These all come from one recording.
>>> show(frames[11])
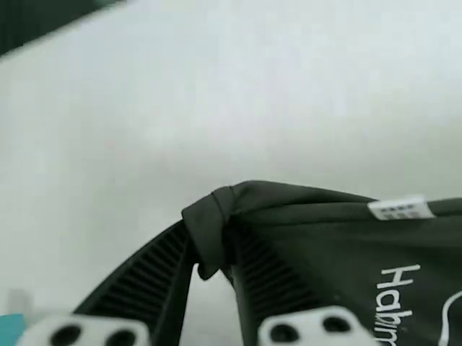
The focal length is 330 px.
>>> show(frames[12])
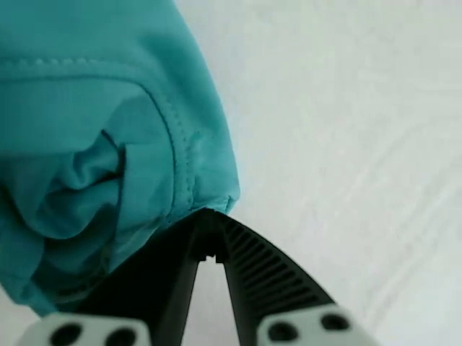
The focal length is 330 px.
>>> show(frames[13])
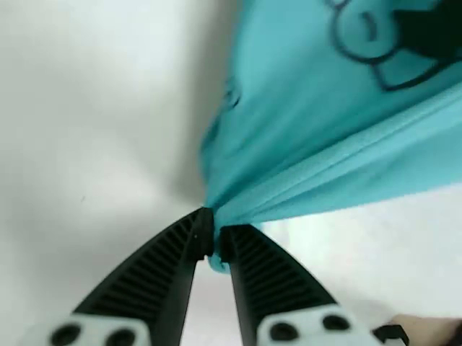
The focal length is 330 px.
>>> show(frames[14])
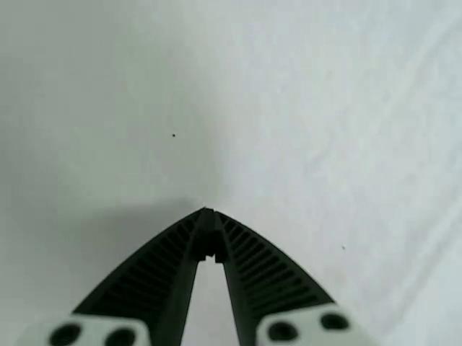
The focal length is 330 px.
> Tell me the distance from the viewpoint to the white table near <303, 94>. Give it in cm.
approx. 11.6 centimeters
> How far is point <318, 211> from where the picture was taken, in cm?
approx. 12.7 centimeters
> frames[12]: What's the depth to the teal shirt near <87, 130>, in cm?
approx. 8.8 centimeters
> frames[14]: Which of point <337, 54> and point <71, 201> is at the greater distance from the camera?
point <71, 201>
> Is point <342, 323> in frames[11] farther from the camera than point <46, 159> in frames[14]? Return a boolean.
false
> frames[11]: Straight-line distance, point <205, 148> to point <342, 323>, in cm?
approx. 23.4 centimeters
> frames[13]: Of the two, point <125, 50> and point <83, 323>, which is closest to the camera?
point <83, 323>
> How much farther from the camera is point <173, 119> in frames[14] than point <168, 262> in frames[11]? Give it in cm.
2.3 centimeters
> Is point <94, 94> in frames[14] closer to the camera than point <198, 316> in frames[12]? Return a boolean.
true
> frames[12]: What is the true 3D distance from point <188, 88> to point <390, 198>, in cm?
approx. 9.7 centimeters
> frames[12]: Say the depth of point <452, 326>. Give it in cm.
approx. 16.3 centimeters
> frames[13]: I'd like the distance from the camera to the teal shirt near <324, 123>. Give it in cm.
approx. 15.1 centimeters
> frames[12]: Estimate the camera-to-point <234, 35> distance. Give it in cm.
approx. 12.1 centimeters
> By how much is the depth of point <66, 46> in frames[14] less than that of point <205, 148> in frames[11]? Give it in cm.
17.5 centimeters
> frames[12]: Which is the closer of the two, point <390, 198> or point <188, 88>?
point <188, 88>
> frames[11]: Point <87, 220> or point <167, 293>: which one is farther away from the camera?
point <87, 220>
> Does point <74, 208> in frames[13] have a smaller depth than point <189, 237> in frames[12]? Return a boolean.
false
